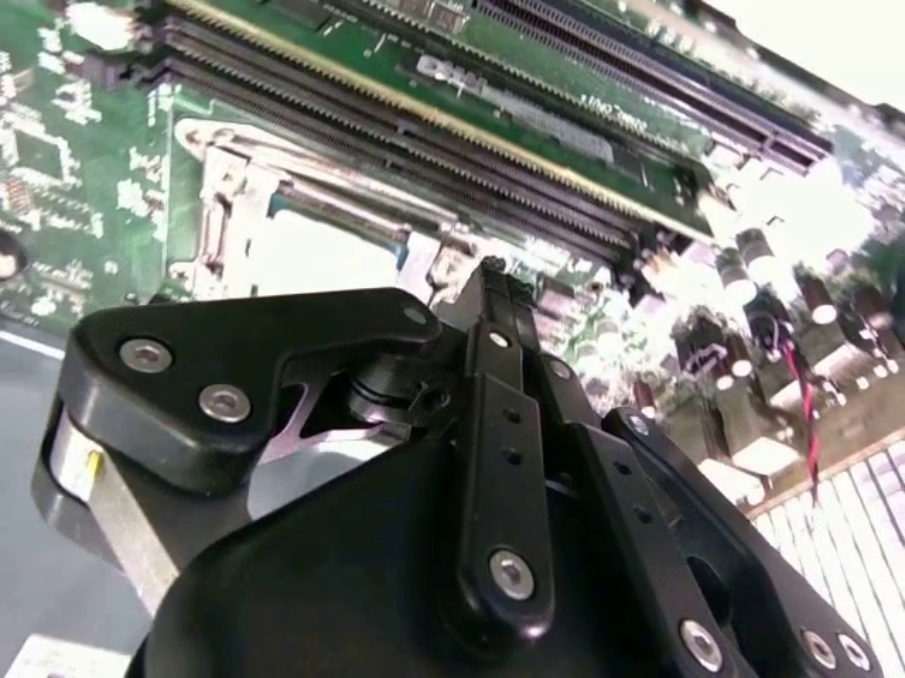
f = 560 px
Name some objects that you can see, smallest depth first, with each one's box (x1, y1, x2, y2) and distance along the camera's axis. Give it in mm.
1. green motherboard: [0, 0, 905, 333]; 124 mm
2. green RAM stick: [163, 0, 710, 239]; 127 mm
3. black cylindrical capacitor: [735, 229, 775, 284]; 155 mm
4. black cylindrical capacitor: [796, 273, 837, 325]; 158 mm
5. red wire: [783, 345, 820, 503]; 159 mm
6. black cylindrical capacitor: [716, 247, 757, 305]; 160 mm
7. black cylindrical capacitor: [853, 284, 892, 329]; 161 mm
8. black cylindrical capacitor: [725, 332, 754, 379]; 175 mm
9. black cylindrical capacitor: [711, 357, 735, 391]; 180 mm
10. black cylindrical capacitor: [632, 379, 656, 418]; 202 mm

